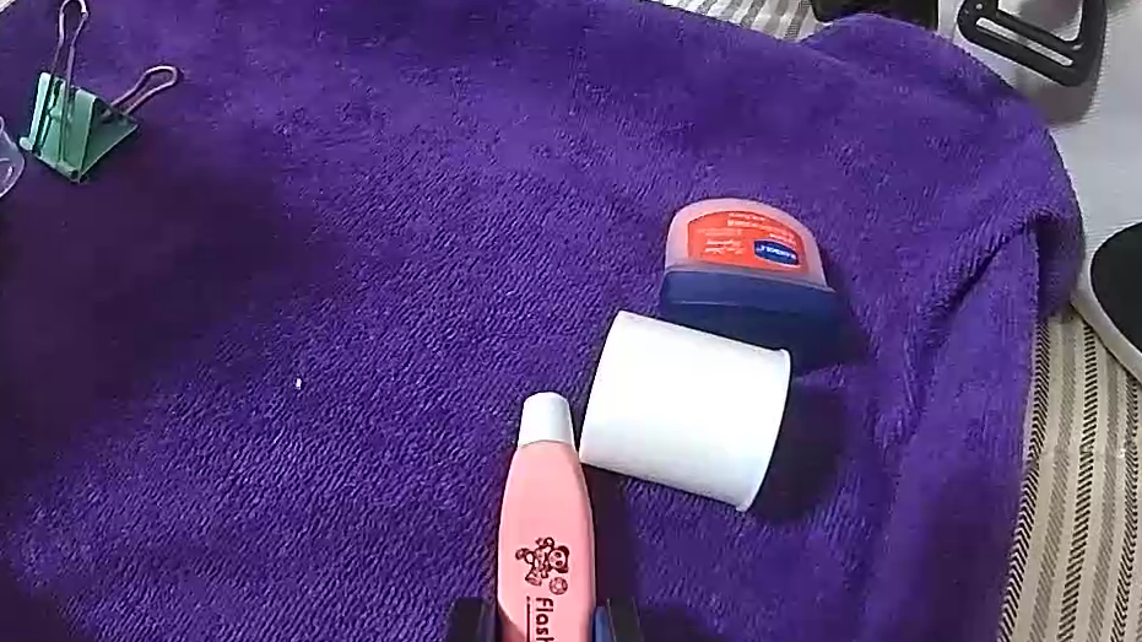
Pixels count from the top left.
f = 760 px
Input: What's the distance from my viewpoint to the green binder clip, in cm? Return JSON.
Output: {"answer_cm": 17.7}
Input: I'd like to know the width of the white tape roll at (688, 406). In cm, please. Return JSON.
Output: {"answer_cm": 3.1}
Input: What's the depth of the purple towel at (171, 489) in this frame, in cm? Return JSON.
Output: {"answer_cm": 13.8}
